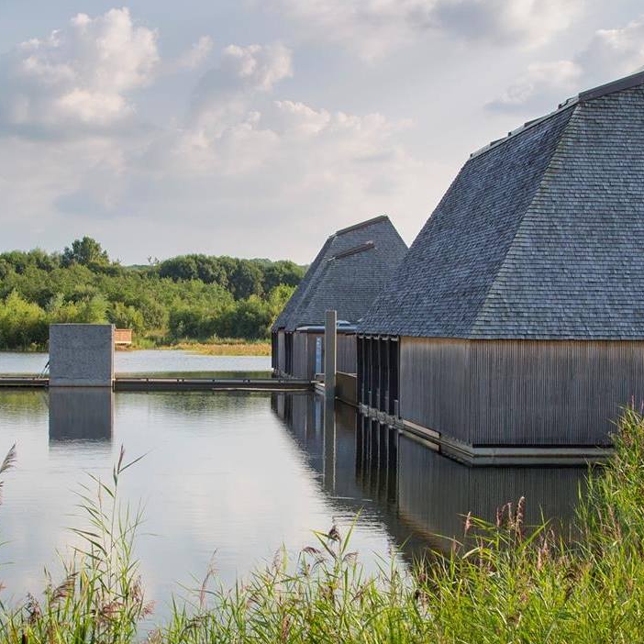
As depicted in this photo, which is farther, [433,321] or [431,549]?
[433,321]

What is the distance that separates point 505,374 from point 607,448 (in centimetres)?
176

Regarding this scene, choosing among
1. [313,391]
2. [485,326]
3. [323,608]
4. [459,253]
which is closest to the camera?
[323,608]

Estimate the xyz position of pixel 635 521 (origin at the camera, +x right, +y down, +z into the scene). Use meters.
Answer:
(2.20, 1.41, 8.10)

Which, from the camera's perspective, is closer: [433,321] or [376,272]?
[433,321]

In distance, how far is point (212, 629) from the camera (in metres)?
5.03

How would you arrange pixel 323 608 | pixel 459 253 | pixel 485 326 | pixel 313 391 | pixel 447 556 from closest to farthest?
pixel 323 608, pixel 447 556, pixel 485 326, pixel 459 253, pixel 313 391

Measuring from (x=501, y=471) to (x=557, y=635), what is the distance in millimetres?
10203

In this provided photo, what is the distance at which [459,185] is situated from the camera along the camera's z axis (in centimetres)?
2448

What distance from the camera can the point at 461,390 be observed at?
16606 mm

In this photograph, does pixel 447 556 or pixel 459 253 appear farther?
pixel 459 253

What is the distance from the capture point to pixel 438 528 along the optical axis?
420 inches

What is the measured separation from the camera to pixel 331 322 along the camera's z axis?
28.5m

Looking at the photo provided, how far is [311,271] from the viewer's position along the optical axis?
39.7 m

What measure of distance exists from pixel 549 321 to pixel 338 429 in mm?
6516

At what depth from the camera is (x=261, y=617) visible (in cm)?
540

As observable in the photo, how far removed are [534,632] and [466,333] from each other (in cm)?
1126

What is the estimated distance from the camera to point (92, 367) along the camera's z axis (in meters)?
31.5

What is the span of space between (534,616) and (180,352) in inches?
2236

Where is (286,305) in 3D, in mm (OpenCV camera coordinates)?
(-1214, -540, 39882)

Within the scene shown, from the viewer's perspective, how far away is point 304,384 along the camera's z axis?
3355 centimetres

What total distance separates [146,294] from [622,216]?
198 ft

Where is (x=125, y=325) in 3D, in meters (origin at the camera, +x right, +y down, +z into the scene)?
(-11.74, 0.21, 69.07)
